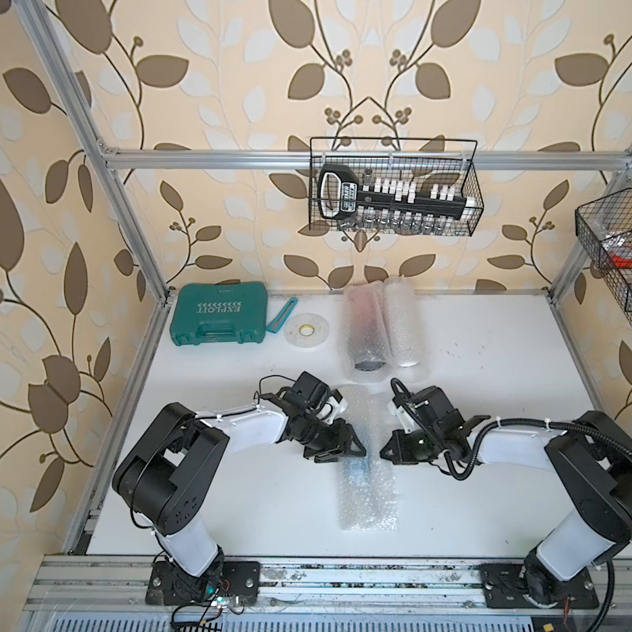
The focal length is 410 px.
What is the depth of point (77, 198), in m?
0.897
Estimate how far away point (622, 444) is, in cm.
49.6
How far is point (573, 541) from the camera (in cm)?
56.8
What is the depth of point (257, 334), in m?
1.084
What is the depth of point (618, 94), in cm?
83.9
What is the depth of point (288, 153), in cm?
93.3
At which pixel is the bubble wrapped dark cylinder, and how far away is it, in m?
(369, 339), 0.995 m
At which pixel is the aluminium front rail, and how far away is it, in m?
(61, 585), 0.770 m
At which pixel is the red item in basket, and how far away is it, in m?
(614, 261), 0.829 m
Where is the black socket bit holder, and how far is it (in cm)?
(341, 193), 85.7 cm
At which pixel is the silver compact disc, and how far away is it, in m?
(308, 329), 1.141 m
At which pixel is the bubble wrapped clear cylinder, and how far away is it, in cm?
(402, 325), 104.9 cm
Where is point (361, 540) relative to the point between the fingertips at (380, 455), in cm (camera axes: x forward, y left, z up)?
-10.5, 4.9, -13.5
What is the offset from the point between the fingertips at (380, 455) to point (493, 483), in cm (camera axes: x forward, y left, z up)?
-4.2, -23.4, -4.7
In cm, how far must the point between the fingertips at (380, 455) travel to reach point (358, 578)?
24.5
